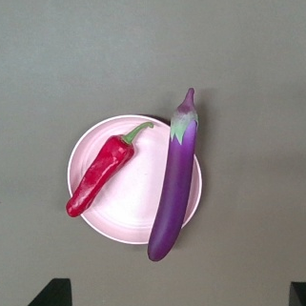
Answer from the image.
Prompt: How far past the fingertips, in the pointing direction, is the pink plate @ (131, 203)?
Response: 0.40 metres

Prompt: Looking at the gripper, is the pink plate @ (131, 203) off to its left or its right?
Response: left

